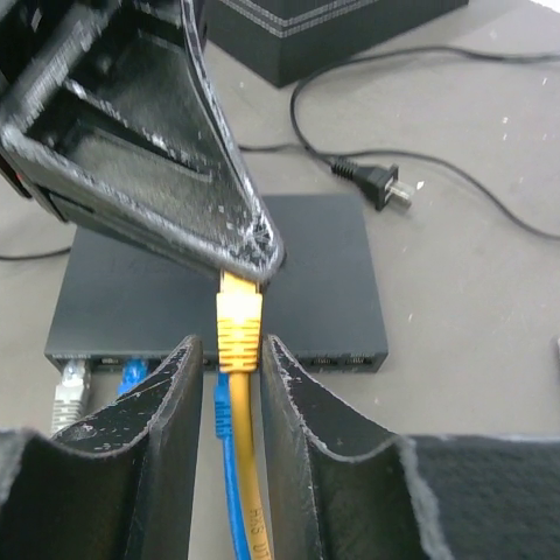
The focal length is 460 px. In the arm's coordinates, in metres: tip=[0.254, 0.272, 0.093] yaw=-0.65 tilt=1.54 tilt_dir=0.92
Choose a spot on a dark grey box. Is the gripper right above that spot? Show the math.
Dark grey box: pixel (284, 40)
Going straight down, the gripper lands at: (232, 345)
Offset right in the picture ≈ 0.035 m
Offset up in the picture ≈ 0.276 m
Picture right, in the arm's axes = (cos(yaw), sin(yaw)) = (cos(-0.65), sin(-0.65)) = (0.796, -0.605)
Picture up, in the arm's axes = (-sin(yaw), cos(yaw)) = (0.605, 0.796)
Move = offset right * picture right + offset up * picture up = 0.035 * (0.796, -0.605) + 0.276 * (0.605, 0.796) = (0.195, 0.199) m
Target = tip + move = (0.254, 0.272) + (0.195, 0.199) = (0.449, 0.471) m
Length of the move = sqrt(0.195^2 + 0.199^2) = 0.279 m
Lined up (within 0.02 m)? 0.279 >= 0.02, so no
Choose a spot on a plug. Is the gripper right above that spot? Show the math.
Plug: pixel (377, 181)
Going straight down, the gripper lands at: (232, 345)
Offset right in the picture ≈ 0.085 m
Offset up in the picture ≈ 0.140 m
Picture right, in the arm's axes = (cos(yaw), sin(yaw)) = (cos(-0.65), sin(-0.65)) = (0.796, -0.605)
Picture up, in the arm's axes = (-sin(yaw), cos(yaw)) = (0.605, 0.796)
Move = offset right * picture right + offset up * picture up = 0.085 * (0.796, -0.605) + 0.140 * (0.605, 0.796) = (0.152, 0.060) m
Target = tip + move = (0.254, 0.272) + (0.152, 0.060) = (0.406, 0.332) m
Length of the move = sqrt(0.152^2 + 0.060^2) = 0.163 m
Lined up (within 0.02 m)? 0.163 >= 0.02, so no
